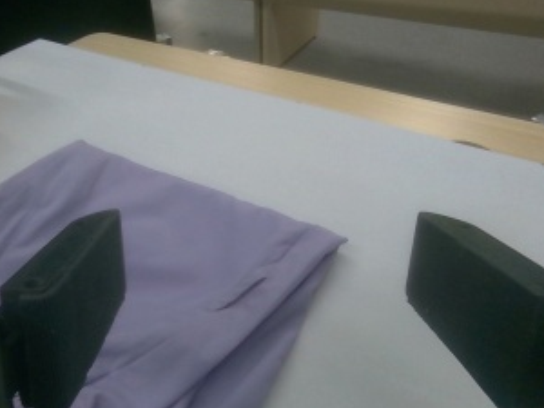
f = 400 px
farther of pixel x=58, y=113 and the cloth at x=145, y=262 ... pixel x=58, y=113
